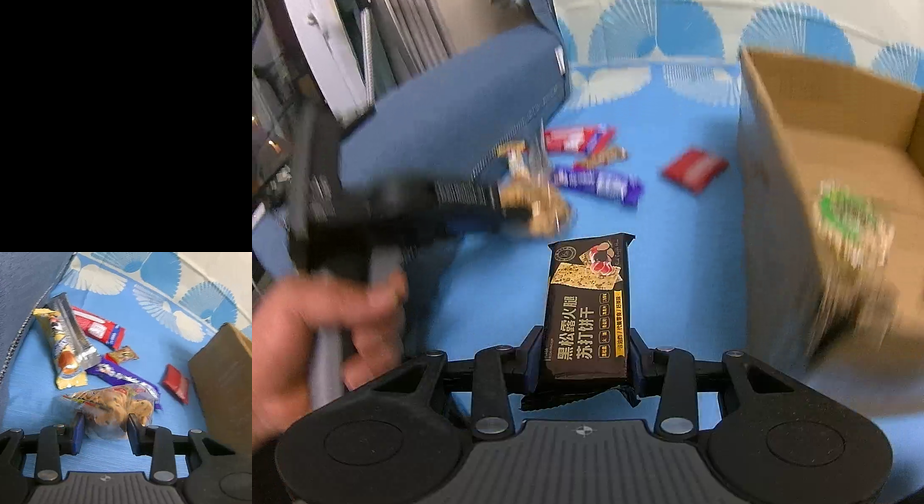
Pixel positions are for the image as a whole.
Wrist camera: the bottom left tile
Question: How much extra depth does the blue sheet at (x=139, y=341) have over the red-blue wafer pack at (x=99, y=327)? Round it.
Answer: 7 centimetres.

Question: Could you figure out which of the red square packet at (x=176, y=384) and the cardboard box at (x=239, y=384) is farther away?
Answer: The red square packet.

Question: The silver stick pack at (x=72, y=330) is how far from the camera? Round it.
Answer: 26 centimetres.

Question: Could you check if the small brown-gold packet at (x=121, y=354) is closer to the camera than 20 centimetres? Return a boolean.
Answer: False

